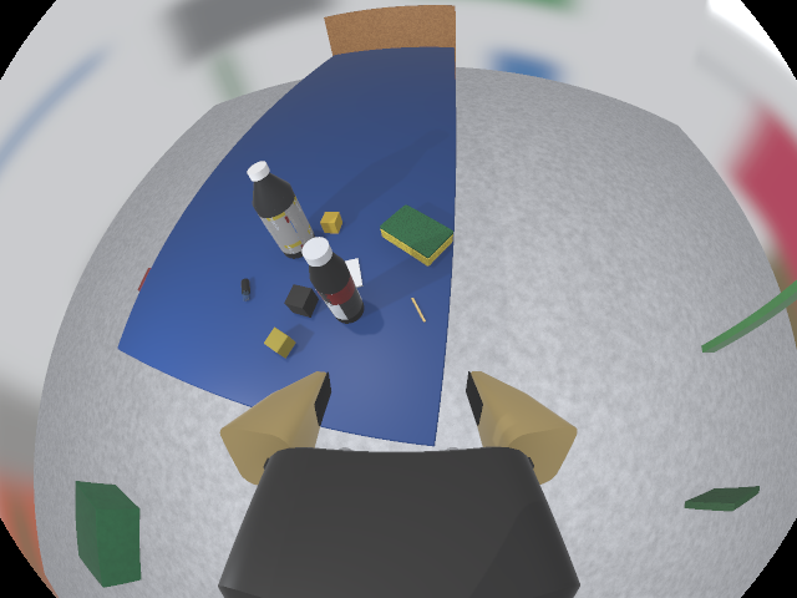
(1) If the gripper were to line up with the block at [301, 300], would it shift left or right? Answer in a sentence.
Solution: The lateral correction needed for the block at [301, 300] is to the left.
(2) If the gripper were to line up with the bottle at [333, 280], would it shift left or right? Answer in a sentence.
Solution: The lateral correction needed for the bottle at [333, 280] is to the left.
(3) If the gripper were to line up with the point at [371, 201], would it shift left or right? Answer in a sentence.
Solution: The lateral correction needed for the point at [371, 201] is to the left.
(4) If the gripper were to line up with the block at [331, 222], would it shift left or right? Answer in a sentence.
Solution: The lateral correction needed for the block at [331, 222] is to the left.
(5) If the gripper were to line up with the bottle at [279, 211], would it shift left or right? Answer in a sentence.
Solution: The lateral correction needed for the bottle at [279, 211] is to the left.
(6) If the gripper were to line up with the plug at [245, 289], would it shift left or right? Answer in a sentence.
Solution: The lateral correction needed for the plug at [245, 289] is to the left.
